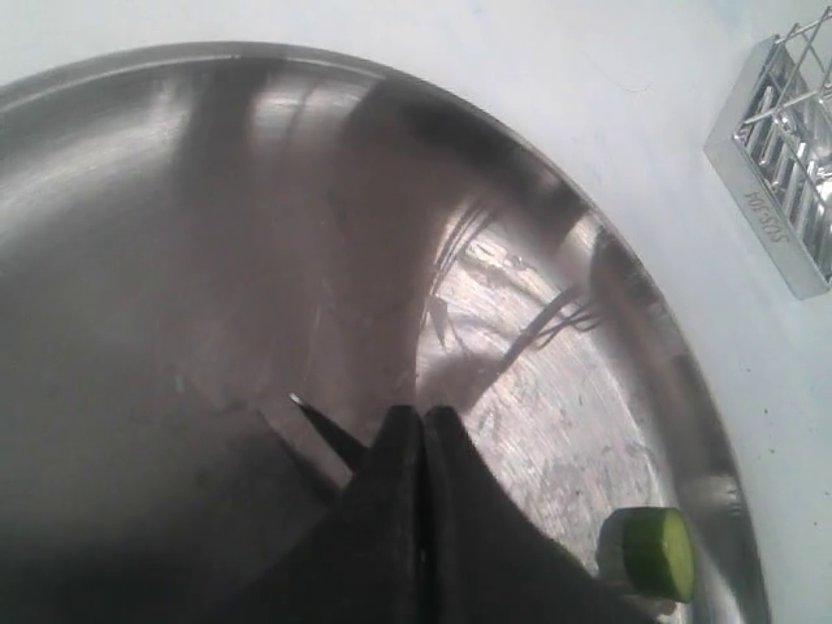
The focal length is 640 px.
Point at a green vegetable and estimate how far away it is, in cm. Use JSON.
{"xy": [657, 549], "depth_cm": 18.3}
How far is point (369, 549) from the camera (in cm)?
7.2
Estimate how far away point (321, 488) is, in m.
0.14
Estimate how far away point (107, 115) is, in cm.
13.0
